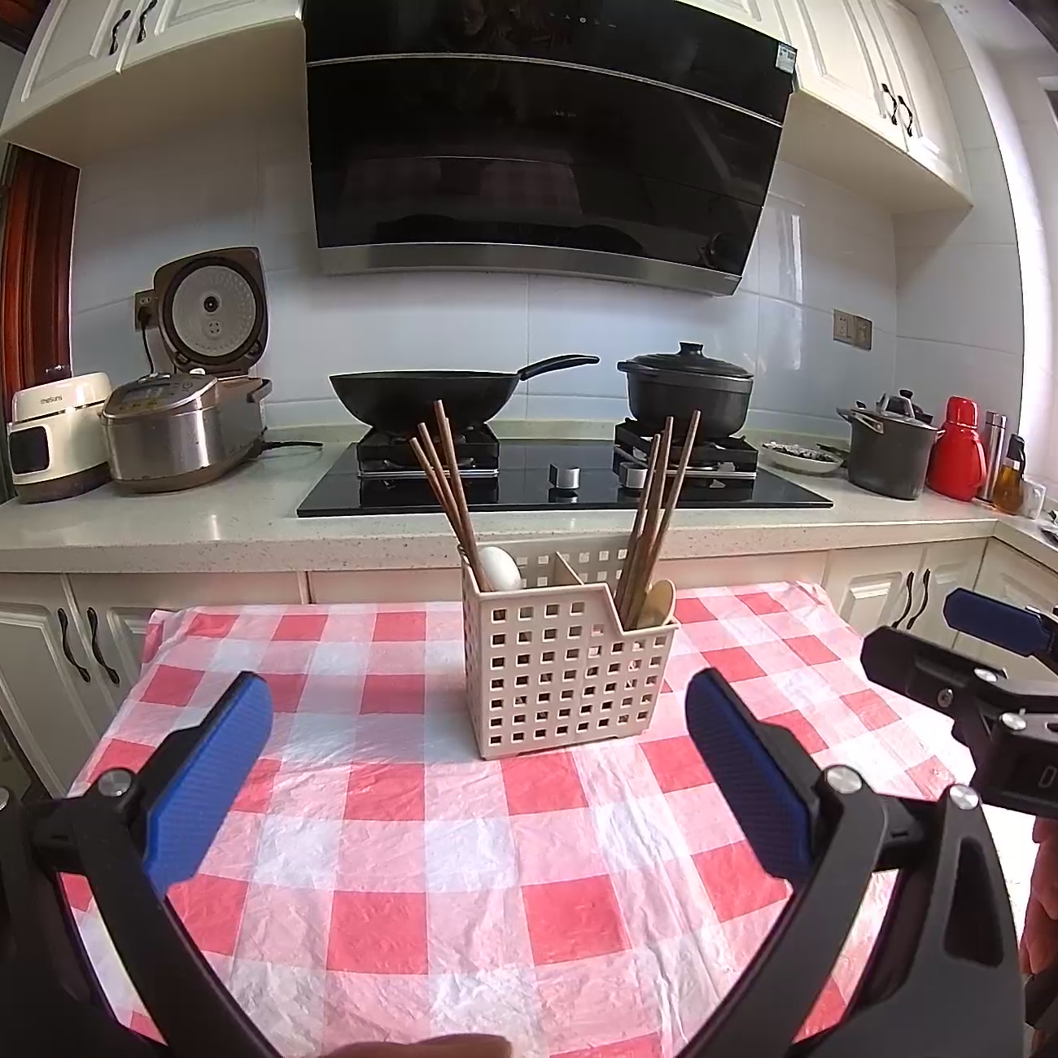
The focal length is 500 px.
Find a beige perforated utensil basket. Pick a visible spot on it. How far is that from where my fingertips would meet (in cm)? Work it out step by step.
Where the fingertips would meet: at (477, 666), depth ≈ 13.1 cm
Beige perforated utensil basket: at (555, 670), depth ≈ 33.2 cm
Forward = object depth - fingertip depth = 33.2 - 13.1 = 20.1 cm
Right of the fingertips ≈ 5.3 cm
Down from the fingertips ≈ 5.7 cm
Total distance = √(forward² + right² + down²) = √(20.1² + 5.3² + 5.7²) = 21.6 cm
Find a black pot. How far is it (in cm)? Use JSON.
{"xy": [682, 383], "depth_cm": 73.8}
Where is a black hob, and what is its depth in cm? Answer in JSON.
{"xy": [519, 487], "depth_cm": 70.7}
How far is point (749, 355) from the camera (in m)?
1.10
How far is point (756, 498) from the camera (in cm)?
68.2
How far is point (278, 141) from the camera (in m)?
0.81
